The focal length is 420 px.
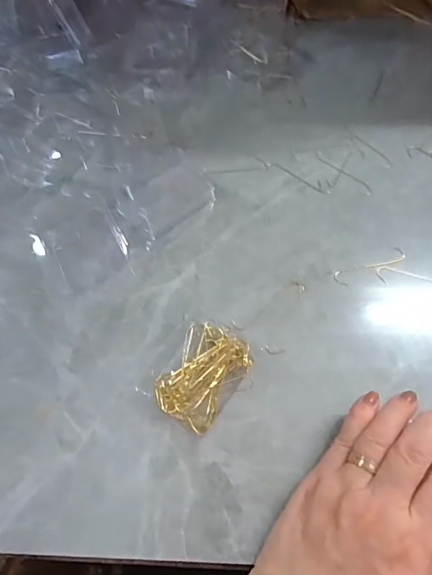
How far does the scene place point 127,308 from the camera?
1.097 feet

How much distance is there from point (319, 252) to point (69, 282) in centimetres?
20.8

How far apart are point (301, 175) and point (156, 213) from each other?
0.452ft

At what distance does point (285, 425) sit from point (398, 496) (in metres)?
0.084

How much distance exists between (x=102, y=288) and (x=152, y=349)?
7.0cm

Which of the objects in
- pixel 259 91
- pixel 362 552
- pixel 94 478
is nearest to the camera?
pixel 362 552

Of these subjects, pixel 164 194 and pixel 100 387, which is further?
pixel 164 194

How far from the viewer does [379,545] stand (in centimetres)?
21.2

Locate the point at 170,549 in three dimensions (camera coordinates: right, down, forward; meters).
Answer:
(-0.028, 0.160, 0.257)

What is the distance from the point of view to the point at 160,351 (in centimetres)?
31.4

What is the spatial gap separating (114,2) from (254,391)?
0.445 m

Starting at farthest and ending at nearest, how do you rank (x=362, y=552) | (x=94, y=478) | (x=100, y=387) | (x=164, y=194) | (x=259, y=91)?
(x=259, y=91)
(x=164, y=194)
(x=100, y=387)
(x=94, y=478)
(x=362, y=552)

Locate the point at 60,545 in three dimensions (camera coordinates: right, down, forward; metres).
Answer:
(-0.097, 0.160, 0.263)

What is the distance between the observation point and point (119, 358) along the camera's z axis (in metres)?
0.315

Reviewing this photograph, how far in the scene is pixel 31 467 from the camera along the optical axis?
0.917ft

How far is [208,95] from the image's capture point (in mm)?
442

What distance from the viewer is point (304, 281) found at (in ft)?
1.107

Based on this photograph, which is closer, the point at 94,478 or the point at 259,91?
the point at 94,478

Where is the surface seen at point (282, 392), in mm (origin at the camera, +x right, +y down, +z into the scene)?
(46, 74, 297)

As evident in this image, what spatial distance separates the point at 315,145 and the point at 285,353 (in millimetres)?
215

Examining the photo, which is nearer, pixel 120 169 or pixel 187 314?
pixel 187 314

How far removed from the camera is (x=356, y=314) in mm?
321

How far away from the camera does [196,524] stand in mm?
262
